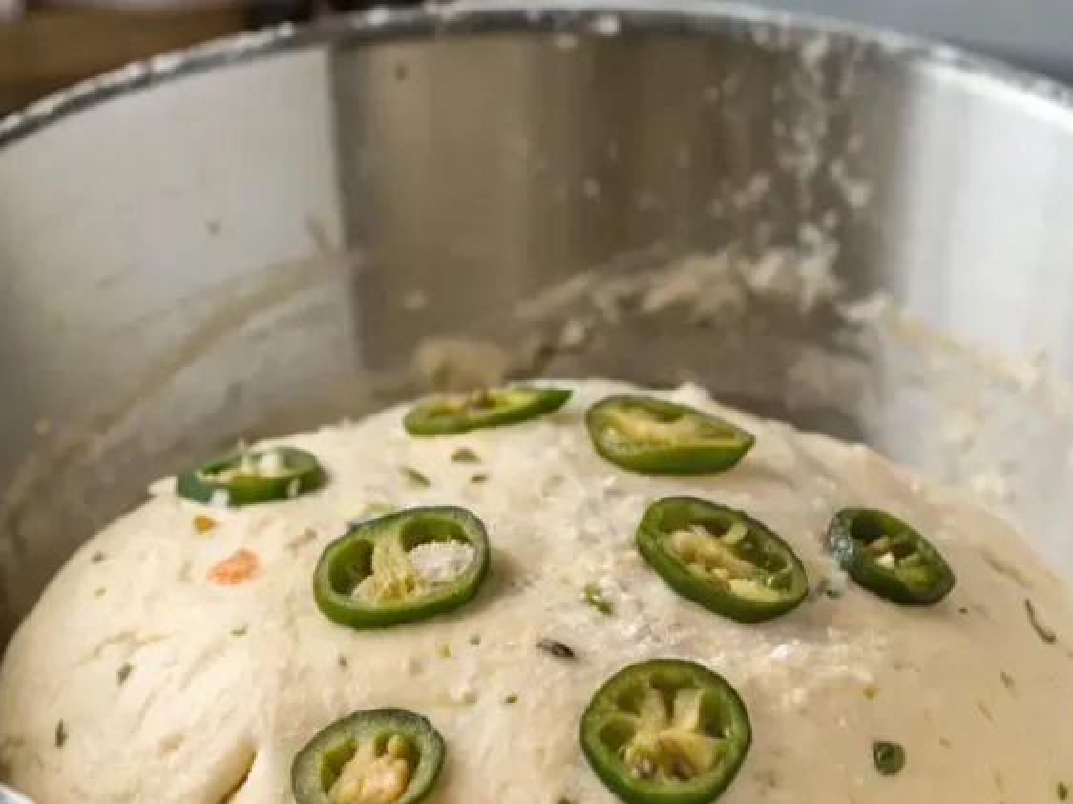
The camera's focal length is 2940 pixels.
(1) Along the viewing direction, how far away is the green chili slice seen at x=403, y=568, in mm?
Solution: 473 mm.
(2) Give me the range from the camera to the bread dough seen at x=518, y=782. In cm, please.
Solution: 44.0 cm.
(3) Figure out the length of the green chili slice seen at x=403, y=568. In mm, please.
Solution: 29 mm.
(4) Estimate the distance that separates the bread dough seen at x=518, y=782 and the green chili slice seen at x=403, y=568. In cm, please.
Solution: 4.9 cm.
